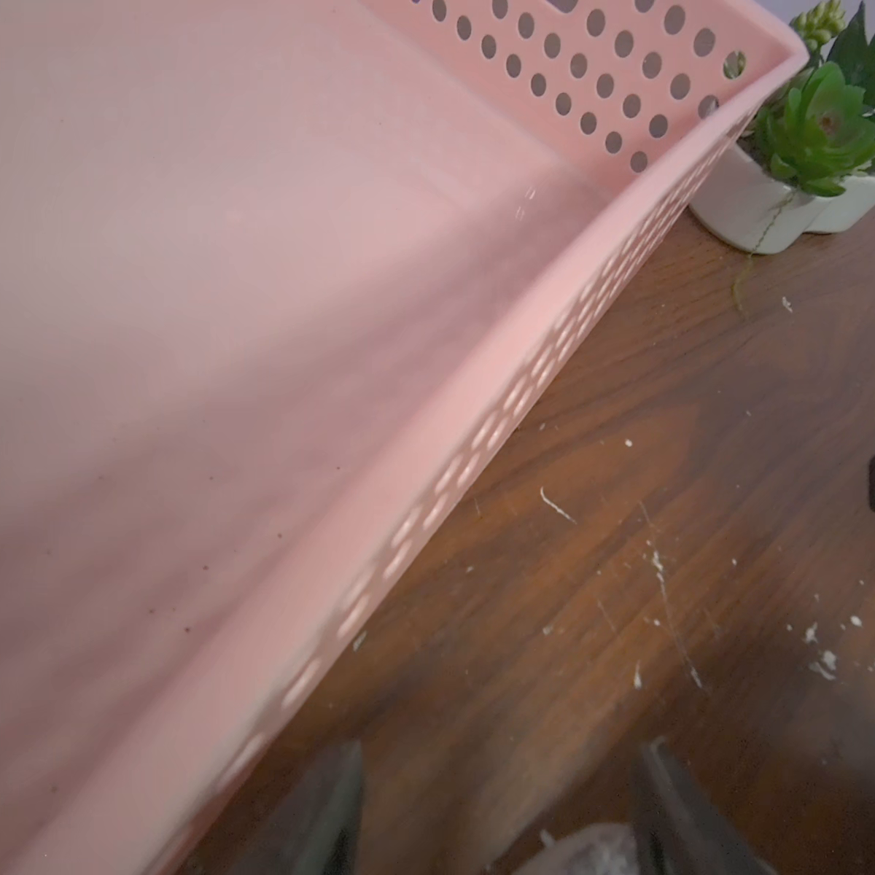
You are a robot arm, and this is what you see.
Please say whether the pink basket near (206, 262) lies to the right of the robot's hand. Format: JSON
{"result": false}
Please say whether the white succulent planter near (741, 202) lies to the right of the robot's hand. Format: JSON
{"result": true}
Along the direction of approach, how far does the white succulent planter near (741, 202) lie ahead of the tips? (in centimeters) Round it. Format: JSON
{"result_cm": 25}
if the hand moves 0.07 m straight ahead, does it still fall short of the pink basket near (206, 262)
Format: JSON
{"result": true}
